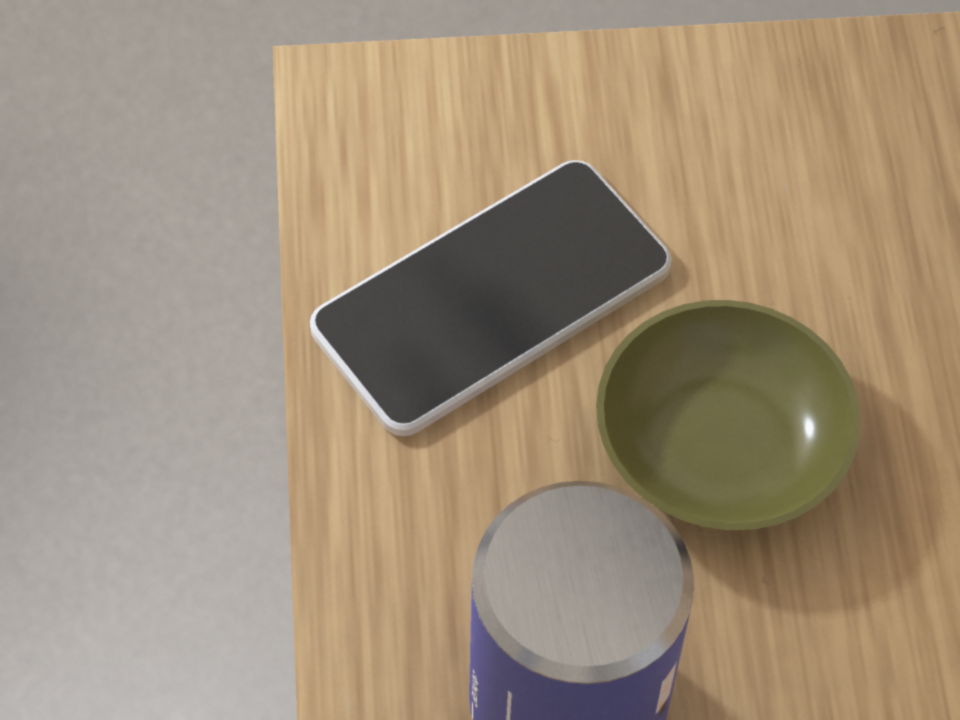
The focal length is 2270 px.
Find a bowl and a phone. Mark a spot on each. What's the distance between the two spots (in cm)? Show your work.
Bowl: at (728, 415), depth ≈ 90.7 cm
Phone: at (489, 297), depth ≈ 92.9 cm
Difference in the image plane ≈ 10.7 cm
Depth difference = 92.9 − 90.7 = 2.2 cm
Distance = √(difference in the image plane² + depth difference²) = √(10.7² + 2.2²) = 10.9 cm
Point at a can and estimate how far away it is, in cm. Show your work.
Position in the image: (578, 607)
Edges: (471, 600), (692, 600)
Apparent size = 692 − 471 = 221 px
Physical size ≈ 7.3 cm
Depth = focal length × physical size ÷ apparent size = 2270 × 7.3 ÷ 221 = 75.0 cm
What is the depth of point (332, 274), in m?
0.94
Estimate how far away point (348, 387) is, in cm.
91.6
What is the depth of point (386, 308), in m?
0.93
